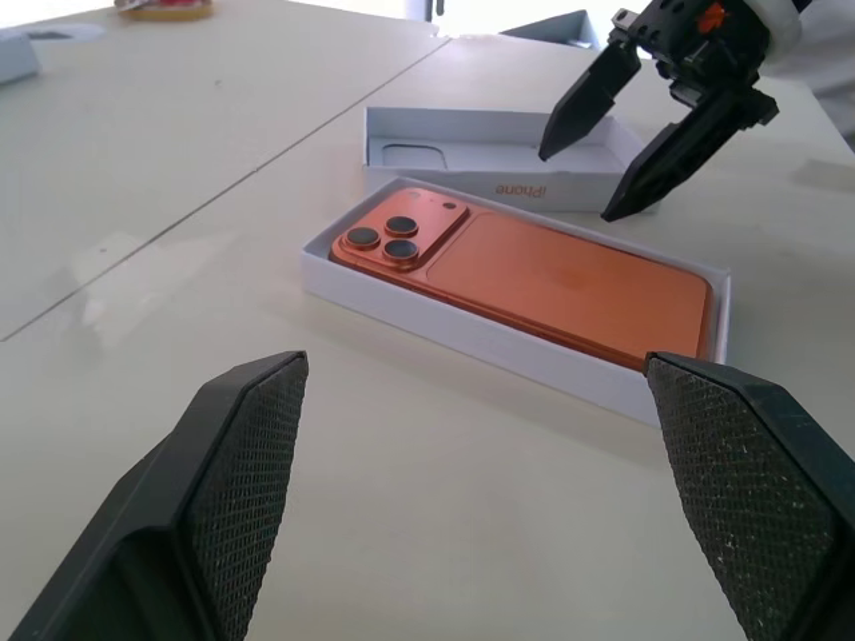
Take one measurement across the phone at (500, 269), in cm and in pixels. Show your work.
True size: about 15.4 cm
Edge pixels: (356, 224), (707, 335)
Size in pixels = sqrt((707 - 356)^2 + (335 - 224)^2) = 368 px
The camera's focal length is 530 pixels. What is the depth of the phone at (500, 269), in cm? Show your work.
Depth = focal length * true size / size in pixels = 530 * 15.4 / 368 = 22.2 cm
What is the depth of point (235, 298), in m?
0.234
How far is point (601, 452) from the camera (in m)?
0.182
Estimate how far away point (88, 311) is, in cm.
22.2
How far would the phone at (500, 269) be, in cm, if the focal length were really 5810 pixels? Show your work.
Depth = focal length * true size / size in pixels = 5810 * 15.4 / 368 = 243.1 cm
